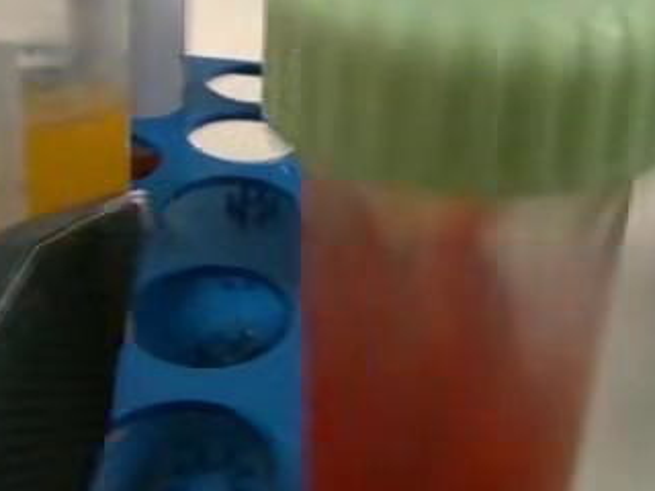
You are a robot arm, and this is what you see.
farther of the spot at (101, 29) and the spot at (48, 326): spot at (101, 29)
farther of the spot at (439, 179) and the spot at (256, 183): spot at (256, 183)
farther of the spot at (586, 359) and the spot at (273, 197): spot at (273, 197)
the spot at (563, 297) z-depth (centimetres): 6.9
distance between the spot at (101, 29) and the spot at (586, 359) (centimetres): 8.8
